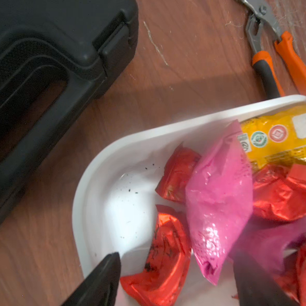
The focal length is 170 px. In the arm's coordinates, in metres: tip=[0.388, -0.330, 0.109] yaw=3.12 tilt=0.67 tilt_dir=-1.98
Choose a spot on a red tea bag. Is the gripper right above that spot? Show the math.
Red tea bag: pixel (162, 249)
Where the gripper would land: (158, 229)
Error right in the picture ≈ 0.004 m
Error up in the picture ≈ -0.016 m
Picture right, in the arm's axes = (cos(yaw), sin(yaw)) = (cos(3.12), sin(3.12)) = (-1.000, 0.022)
Picture up, in the arm's axes = (-sin(yaw), cos(yaw)) = (-0.022, -1.000)
Move = error right × picture right + error up × picture up = 0.004 × (-1.000, 0.022) + (-0.016) × (-0.022, -1.000) = (-0.004, 0.016) m
Goal = tip + move = (0.388, -0.330) + (-0.004, 0.016) = (0.384, -0.314) m
Length of the move = √((-0.004)² + 0.016²) = 0.016 m
Lined up (within 0.02 m)? 0.016 < 0.02, so yes
